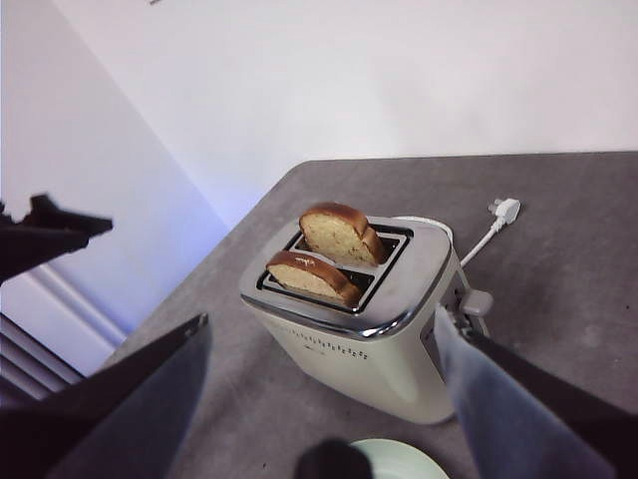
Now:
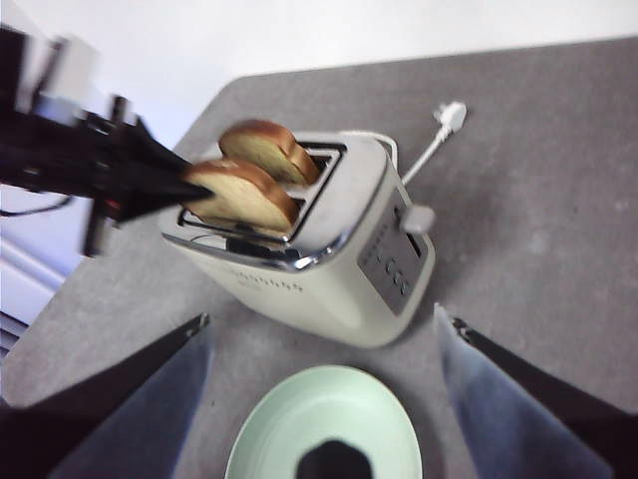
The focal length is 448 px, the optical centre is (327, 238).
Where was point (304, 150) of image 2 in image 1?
[375, 232]
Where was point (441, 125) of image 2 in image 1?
[495, 217]
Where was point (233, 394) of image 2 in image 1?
[284, 458]
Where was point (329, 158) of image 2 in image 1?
[396, 240]
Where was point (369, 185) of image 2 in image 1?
[433, 268]
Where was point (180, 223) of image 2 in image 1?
[259, 287]
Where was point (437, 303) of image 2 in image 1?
hidden
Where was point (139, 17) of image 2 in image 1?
[225, 106]
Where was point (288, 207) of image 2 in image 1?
[359, 281]
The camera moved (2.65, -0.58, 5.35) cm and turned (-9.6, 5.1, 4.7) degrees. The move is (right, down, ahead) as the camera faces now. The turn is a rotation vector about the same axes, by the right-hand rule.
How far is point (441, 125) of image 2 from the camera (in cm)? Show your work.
In image 1: (495, 217)
Lens distortion: small
Corrected for the turn = (495, 217) rotated by (9.6, -5.1, -4.7) degrees = (449, 130)
Disparity in x = 449 − 441 = 8 px, too small to triangulate
Depth ≈ 65.5 cm
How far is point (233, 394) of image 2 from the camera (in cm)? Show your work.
In image 1: (284, 458)
Lens distortion: small
Corrected for the turn = (284, 458) rotated by (9.6, -5.1, -4.7) degrees = (262, 377)
Disparity in x = 262 − 233 = 29 px
Pixels from centre = 262 − 327 = -65 px
Depth = (focal length × move right − pixels from centre × move ahead) / disparity = (448 × 2.65 − (-65) × 5.35) / 29 = (1187.2 − (-347.75)) / 29 = 1534.95 / 29 = 52.9 cm
